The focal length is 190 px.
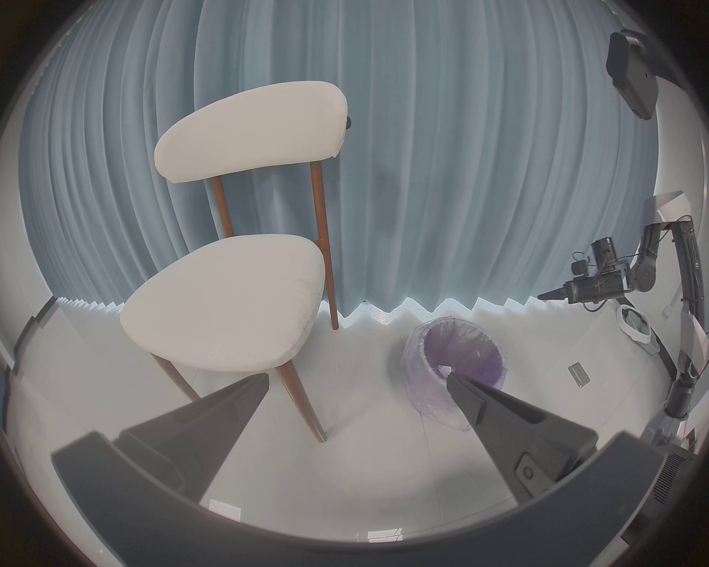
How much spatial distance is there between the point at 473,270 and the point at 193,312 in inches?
38.11

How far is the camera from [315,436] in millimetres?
448

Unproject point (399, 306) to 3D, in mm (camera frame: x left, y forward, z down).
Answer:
(-224, 919, 113)

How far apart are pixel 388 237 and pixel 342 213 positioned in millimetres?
192

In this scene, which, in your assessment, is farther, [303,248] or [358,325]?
[358,325]

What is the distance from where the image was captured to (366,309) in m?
0.95

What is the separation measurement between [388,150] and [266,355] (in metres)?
0.59

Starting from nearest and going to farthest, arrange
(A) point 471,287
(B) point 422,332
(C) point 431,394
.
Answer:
(C) point 431,394
(B) point 422,332
(A) point 471,287

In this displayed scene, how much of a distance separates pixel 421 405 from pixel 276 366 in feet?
1.36

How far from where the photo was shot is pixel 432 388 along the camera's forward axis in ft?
1.31

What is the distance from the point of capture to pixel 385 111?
0.41 meters

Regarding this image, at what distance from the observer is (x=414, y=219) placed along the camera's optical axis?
0.65 m

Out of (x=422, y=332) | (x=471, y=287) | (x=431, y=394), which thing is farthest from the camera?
(x=471, y=287)

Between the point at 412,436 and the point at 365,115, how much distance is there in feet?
3.11

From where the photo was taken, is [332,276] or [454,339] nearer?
[454,339]

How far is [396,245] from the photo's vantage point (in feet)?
2.18

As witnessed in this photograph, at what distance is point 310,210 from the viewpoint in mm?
610

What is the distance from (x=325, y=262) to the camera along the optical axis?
0.63 meters

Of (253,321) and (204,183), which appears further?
(204,183)

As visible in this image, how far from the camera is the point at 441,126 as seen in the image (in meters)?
0.46

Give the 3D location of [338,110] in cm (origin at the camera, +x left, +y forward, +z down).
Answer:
(2.9, 28.4, -32.8)

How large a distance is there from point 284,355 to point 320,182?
442mm

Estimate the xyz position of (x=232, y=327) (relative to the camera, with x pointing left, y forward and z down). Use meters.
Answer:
(0.175, 0.243, 0.064)
